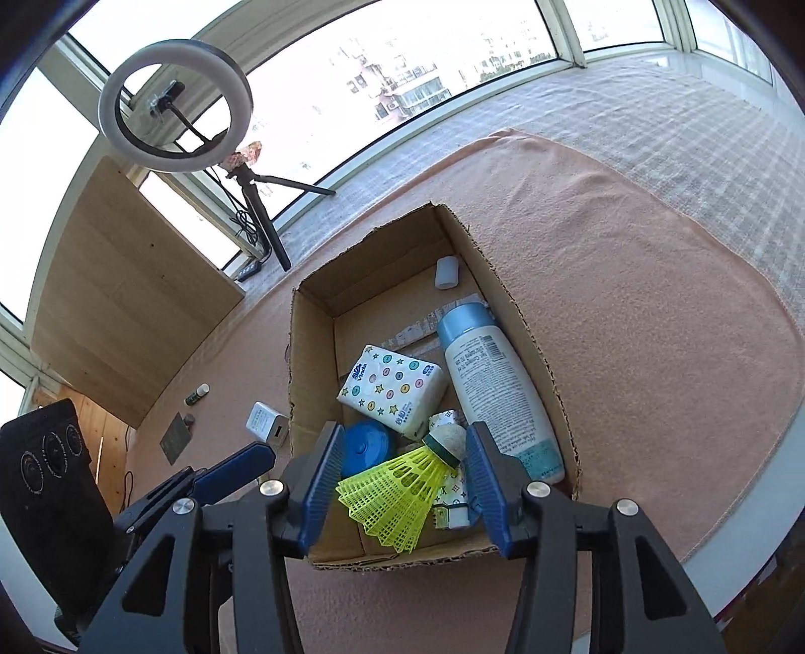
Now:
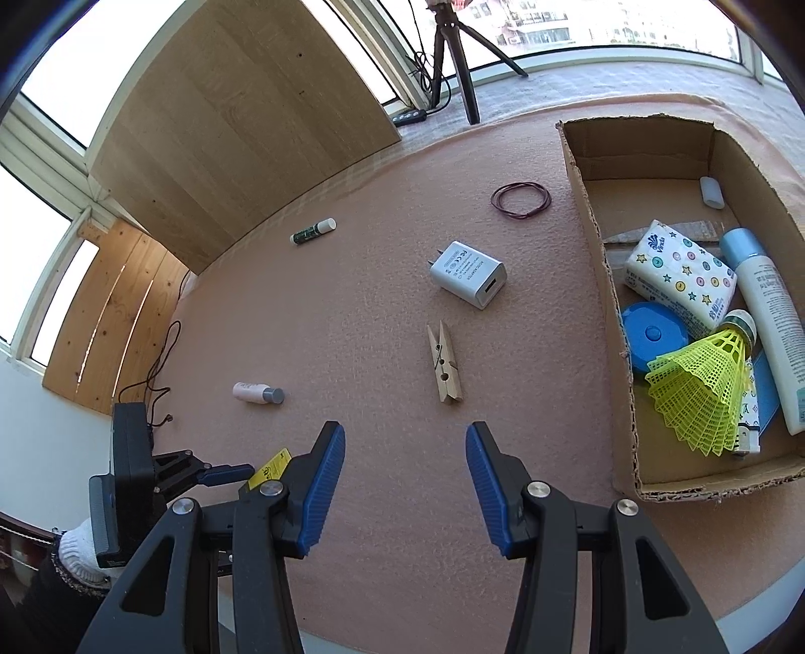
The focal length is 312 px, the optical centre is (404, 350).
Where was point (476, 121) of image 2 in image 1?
[287, 267]
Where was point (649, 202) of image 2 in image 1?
[391, 313]
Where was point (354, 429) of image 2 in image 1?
hidden
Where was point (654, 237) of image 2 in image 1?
[359, 366]
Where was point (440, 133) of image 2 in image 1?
[266, 285]
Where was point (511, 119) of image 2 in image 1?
[308, 258]
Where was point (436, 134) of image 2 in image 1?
[264, 286]
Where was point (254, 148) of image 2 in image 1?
[144, 326]
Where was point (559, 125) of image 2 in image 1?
[293, 289]
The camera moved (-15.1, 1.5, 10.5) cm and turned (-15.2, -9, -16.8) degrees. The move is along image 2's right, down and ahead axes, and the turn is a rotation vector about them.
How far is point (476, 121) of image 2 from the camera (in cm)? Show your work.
Same point in image 1: (287, 267)
Lens distortion: too large to triangulate
Depth by eye ≈ 32.6 cm
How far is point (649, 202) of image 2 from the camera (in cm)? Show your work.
Same point in image 1: (391, 313)
Lens distortion: too large to triangulate
Depth by eye ≈ 17.4 cm
